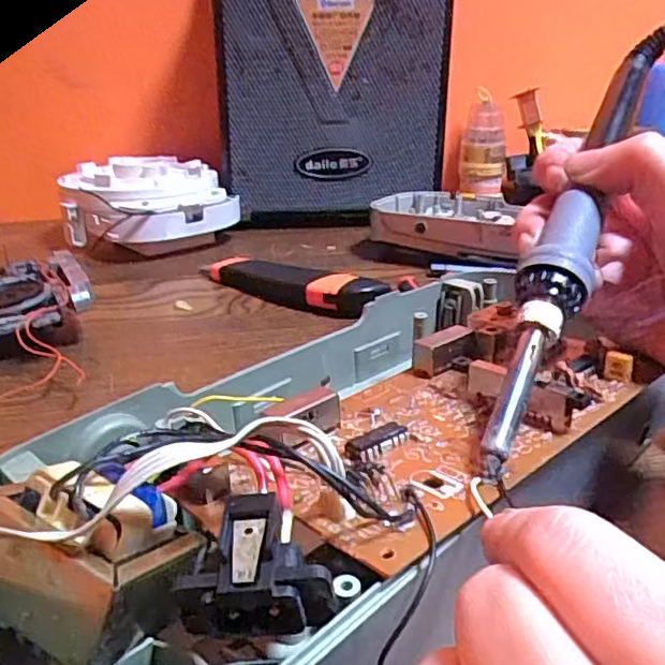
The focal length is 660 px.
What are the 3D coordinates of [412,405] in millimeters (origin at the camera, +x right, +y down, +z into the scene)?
(26, 24, 215)

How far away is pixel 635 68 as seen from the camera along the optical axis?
26.0 centimetres

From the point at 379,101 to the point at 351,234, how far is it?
13.1 centimetres

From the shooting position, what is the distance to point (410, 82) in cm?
63.0

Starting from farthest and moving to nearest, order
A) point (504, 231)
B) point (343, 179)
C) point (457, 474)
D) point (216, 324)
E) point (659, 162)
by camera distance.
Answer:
point (343, 179) → point (504, 231) → point (216, 324) → point (659, 162) → point (457, 474)

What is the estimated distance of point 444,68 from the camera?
0.633 meters

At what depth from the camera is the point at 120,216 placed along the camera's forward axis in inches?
20.58

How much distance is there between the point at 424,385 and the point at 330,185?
43.5 centimetres

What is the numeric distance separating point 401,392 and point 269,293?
0.252 m

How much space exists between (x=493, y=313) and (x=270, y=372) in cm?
9.1

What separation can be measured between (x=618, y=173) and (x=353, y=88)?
435mm

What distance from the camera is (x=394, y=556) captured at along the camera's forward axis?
5.85 inches

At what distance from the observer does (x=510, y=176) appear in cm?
72.5

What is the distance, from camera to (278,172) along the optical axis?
0.621m

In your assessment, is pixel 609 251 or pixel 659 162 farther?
pixel 609 251

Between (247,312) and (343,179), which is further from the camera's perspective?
(343,179)

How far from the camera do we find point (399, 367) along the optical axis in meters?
0.330

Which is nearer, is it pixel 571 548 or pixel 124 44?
pixel 571 548

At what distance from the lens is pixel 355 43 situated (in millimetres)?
583

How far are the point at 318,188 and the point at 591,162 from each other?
436 mm

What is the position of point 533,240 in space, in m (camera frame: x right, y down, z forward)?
(0.066, -0.030, 0.220)

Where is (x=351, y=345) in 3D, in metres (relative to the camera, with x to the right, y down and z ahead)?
(0.008, 0.006, 0.301)

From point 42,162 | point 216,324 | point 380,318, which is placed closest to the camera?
point 380,318
